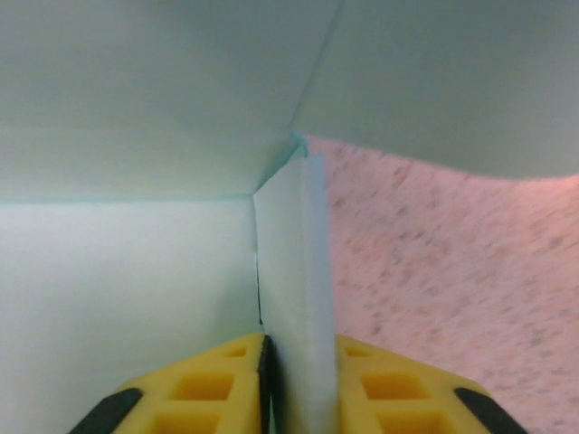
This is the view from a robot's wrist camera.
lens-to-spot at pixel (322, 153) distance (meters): 0.11
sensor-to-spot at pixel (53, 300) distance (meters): 0.09
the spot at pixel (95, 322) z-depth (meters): 0.09
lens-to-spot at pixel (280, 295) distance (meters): 0.08
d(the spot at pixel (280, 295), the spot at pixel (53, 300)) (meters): 0.06
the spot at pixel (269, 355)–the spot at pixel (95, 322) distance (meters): 0.04
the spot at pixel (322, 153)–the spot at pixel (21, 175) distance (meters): 0.08
